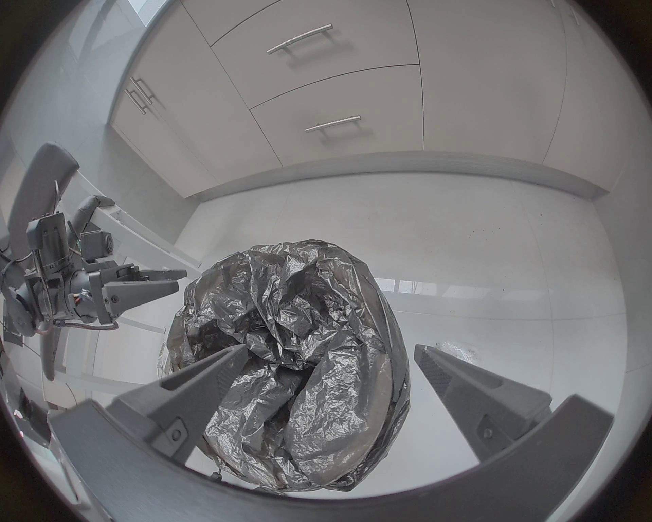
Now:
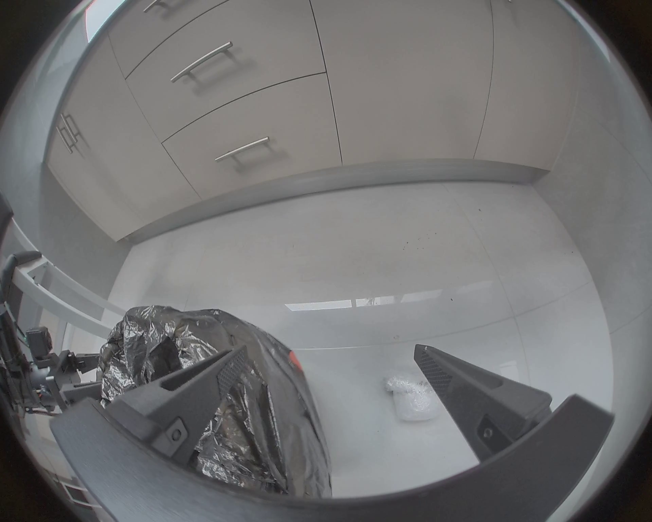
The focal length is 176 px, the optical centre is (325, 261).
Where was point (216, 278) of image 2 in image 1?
[292, 238]
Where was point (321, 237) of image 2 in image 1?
[396, 213]
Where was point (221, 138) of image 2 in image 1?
[312, 112]
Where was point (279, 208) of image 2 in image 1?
[354, 182]
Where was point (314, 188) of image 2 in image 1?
[390, 167]
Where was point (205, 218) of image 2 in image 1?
[278, 183]
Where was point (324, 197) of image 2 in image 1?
[398, 177]
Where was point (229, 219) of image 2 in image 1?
[304, 186]
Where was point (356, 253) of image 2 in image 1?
[426, 232]
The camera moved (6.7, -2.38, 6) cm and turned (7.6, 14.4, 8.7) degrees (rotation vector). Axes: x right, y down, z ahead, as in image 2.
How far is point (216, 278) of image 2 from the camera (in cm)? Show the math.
Same point in image 1: (292, 238)
Lens distortion: too large to triangulate
Depth by eye ≈ 44.1 cm
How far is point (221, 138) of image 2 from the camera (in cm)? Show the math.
Same point in image 1: (312, 112)
Lens distortion: too large to triangulate
Depth by eye ≈ 33.7 cm
